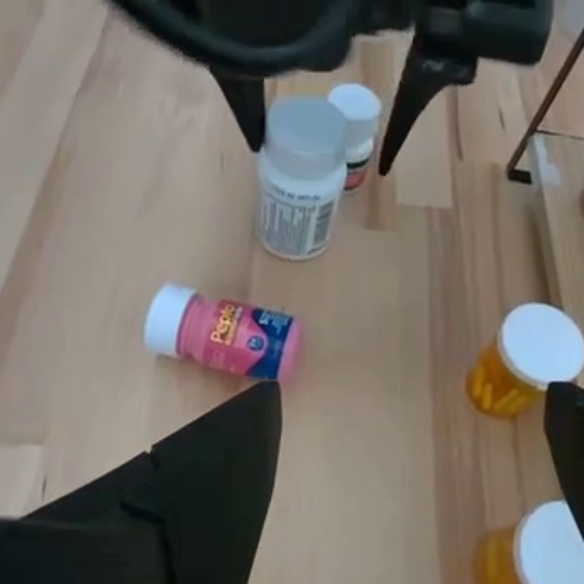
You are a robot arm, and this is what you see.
Straight-line from the fingertips, is the small white bottle @ (298,161) at most 40 centimeters away? (Y/N) -> Y
If the gripper were moved 30 centimeters forward, would its fingertips pass beyond the pink bottle @ (239,337)? (Y/N) -> Y
If the gripper wants to line up with the pink bottle @ (239,337), which way should it move laterally? -> left
For moving the small white bottle @ (298,161) to the pink bottle @ (239,337), state the direction in the image: up or down. -> down
